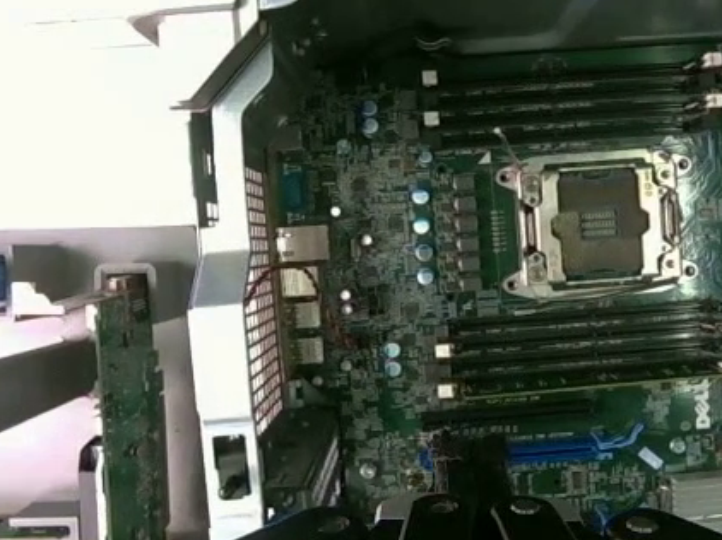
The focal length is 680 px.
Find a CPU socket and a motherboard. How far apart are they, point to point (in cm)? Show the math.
CPU socket: pixel (597, 212), depth ≈ 34.8 cm
Motherboard: pixel (591, 255), depth ≈ 34.8 cm
Gap across the image ≈ 2.2 cm
Depth gap = 34.8 - 34.8 = 0.0 cm
Straight-line distance = √(gap across the image² + depth gap²) = √(2.2² + 0.0²) = 2.2 cm
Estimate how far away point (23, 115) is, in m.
0.365
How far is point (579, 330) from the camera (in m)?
0.349
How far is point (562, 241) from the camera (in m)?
0.348
